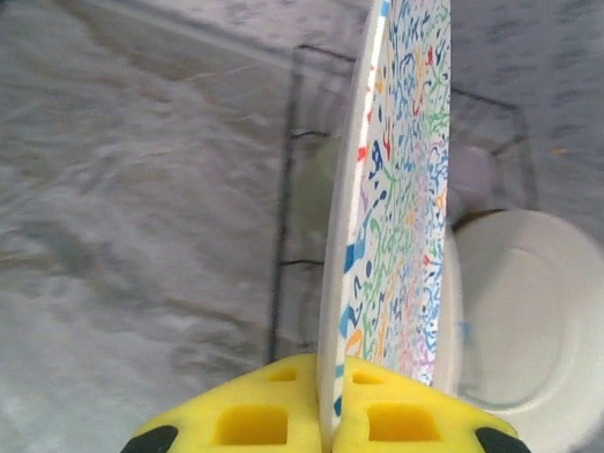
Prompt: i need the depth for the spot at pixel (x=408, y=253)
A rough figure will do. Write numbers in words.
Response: sixteen centimetres

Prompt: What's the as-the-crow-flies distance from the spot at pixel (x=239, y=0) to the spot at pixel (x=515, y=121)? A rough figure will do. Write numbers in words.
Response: fifty centimetres

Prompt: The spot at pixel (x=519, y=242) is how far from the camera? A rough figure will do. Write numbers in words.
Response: forty-six centimetres

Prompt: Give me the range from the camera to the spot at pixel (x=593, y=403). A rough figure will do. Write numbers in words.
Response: forty-three centimetres

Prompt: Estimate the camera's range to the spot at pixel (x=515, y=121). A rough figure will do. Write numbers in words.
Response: seventy-six centimetres

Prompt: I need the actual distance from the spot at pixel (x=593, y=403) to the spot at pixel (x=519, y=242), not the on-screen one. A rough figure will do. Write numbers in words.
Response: seventeen centimetres

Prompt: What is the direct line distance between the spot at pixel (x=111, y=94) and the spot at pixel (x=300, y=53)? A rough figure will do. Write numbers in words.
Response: twenty-eight centimetres

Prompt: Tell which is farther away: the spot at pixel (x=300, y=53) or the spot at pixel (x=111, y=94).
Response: the spot at pixel (x=300, y=53)

